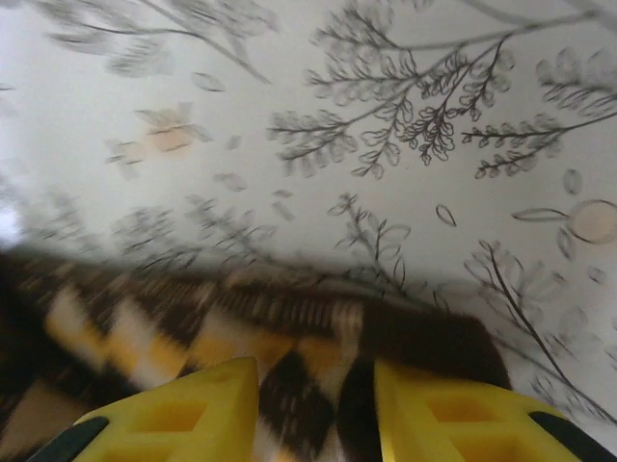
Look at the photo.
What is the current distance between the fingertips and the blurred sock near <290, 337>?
1.1 cm
